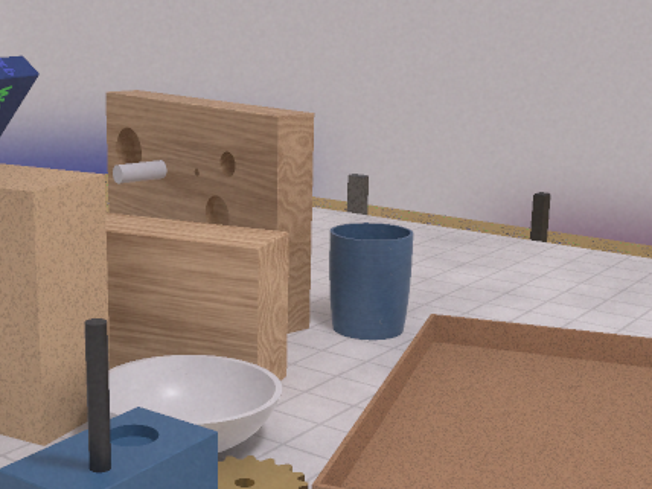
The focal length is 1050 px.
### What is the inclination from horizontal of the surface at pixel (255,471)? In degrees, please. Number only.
1

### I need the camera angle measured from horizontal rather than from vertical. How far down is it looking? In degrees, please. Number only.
13

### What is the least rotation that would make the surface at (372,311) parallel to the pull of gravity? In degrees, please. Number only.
5

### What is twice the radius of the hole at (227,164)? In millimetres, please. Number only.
16

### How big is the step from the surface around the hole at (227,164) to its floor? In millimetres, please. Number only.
7

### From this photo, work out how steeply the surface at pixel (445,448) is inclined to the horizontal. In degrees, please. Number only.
0

